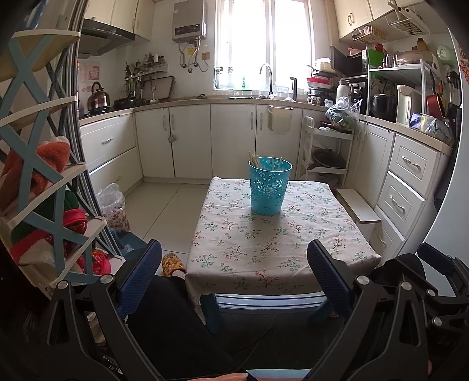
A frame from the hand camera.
[request] Tell me which of the floral cloth at column 273, row 252 and the teal perforated bucket at column 270, row 188 sits nearer to the lens.
A) the floral cloth
B) the teal perforated bucket
[reply] A
[request] how wide the teal perforated bucket at column 270, row 188 is?
A) 51.4 centimetres
B) 24.2 centimetres
C) 11.4 centimetres
[reply] C
[request] How long is the teal perforated bucket at column 270, row 188 in actual size?
A) 38.2 centimetres
B) 20.1 centimetres
C) 72.7 centimetres
[reply] B
[request] Measure the straight-line distance from the plastic bag at column 113, row 205 to the floral cloth at column 273, row 252.
A) 203.0 centimetres
B) 97.1 centimetres
[reply] B
[request] Quick one: depth of the plastic bag at column 113, row 205?
A) 44.0 centimetres
B) 92.5 centimetres
C) 20.9 centimetres
[reply] B
